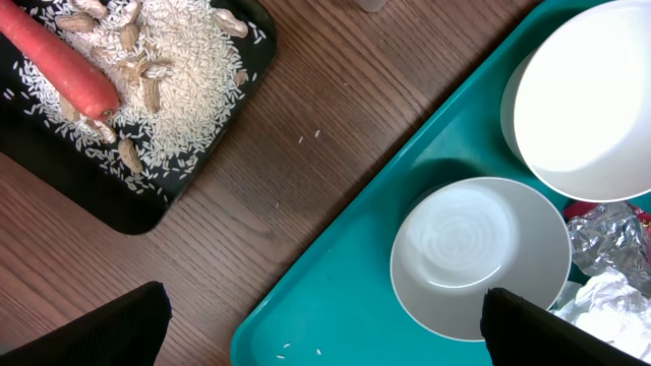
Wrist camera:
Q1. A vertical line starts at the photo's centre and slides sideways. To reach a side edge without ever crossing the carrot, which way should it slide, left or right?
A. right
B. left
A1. A.

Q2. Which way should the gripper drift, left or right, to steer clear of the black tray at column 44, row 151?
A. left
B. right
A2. B.

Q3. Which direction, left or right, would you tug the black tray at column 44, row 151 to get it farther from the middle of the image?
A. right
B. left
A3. B.

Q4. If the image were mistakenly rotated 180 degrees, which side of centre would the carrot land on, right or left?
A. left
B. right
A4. B.

